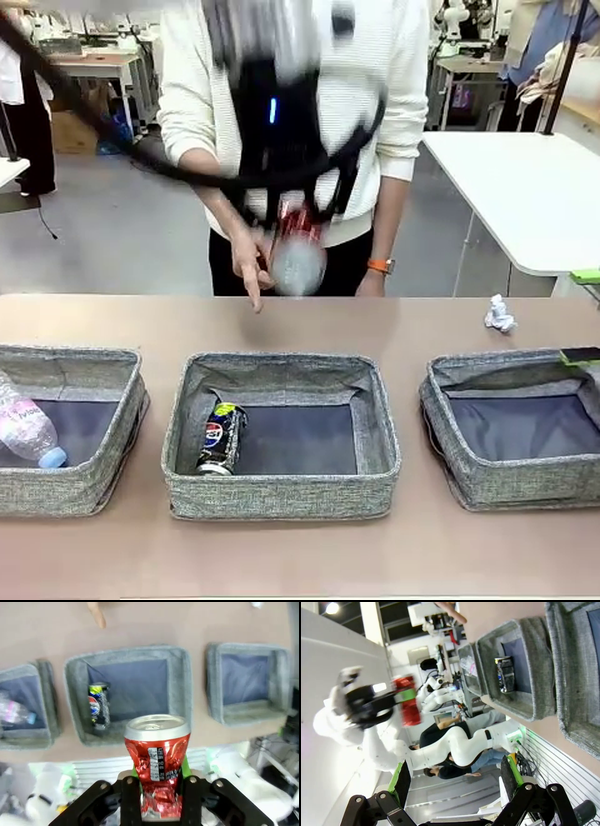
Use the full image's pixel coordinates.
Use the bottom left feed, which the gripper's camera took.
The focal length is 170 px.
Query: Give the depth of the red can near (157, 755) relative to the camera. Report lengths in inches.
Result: Around 4.3 inches
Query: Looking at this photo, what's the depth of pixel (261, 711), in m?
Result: Around 0.482 meters
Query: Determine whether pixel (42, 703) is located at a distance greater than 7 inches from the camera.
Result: Yes
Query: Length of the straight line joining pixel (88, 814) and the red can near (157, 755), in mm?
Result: Around 59 millimeters
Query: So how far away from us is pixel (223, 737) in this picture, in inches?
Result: Around 21.2 inches
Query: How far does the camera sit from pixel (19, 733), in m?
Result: Around 0.425 meters
